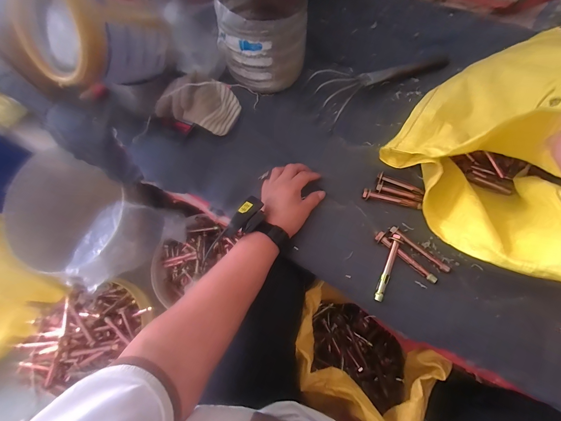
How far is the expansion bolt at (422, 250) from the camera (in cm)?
42.2
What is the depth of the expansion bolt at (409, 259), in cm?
42.0
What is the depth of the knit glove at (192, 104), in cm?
50.1
